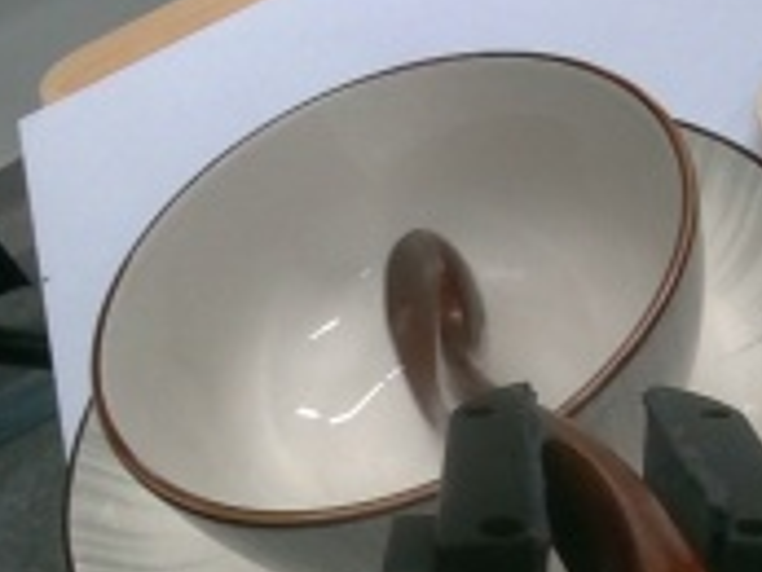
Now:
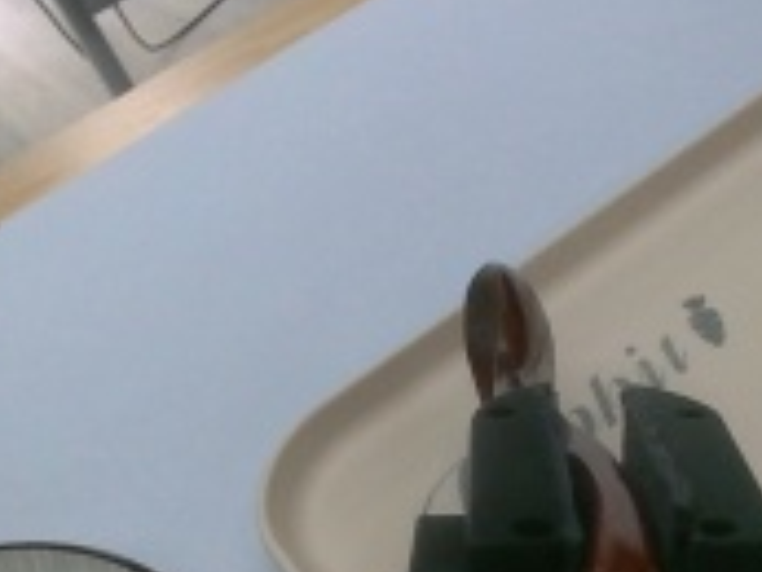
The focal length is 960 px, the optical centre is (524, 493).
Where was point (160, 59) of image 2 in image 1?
out of view
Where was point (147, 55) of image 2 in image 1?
out of view
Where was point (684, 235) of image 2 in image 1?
out of view
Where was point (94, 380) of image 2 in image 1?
[559, 30]
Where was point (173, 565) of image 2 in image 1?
hidden
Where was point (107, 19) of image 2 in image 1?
out of view
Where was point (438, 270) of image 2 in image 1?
out of view
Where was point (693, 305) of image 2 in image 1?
out of view
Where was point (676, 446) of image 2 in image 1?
on the gripper
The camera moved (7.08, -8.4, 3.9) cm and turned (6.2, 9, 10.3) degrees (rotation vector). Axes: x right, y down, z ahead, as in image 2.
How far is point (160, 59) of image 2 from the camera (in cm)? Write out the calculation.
Match in image 1: out of view, so can't triangulate
Estimated depth ≈ 207.2 cm
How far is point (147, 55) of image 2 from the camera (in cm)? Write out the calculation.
Match in image 1: out of view, so can't triangulate
Estimated depth ≈ 209.7 cm
